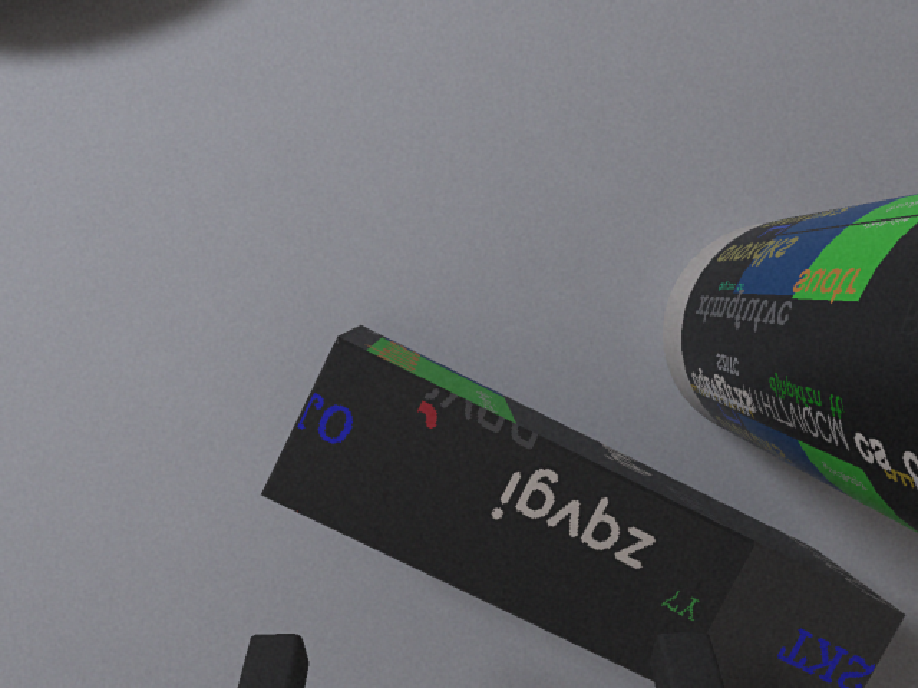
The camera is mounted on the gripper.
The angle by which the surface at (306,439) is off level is 0°.
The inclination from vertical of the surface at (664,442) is 90°.
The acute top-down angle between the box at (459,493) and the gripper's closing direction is 27°.
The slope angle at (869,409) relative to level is 90°.
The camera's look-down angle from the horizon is 85°.
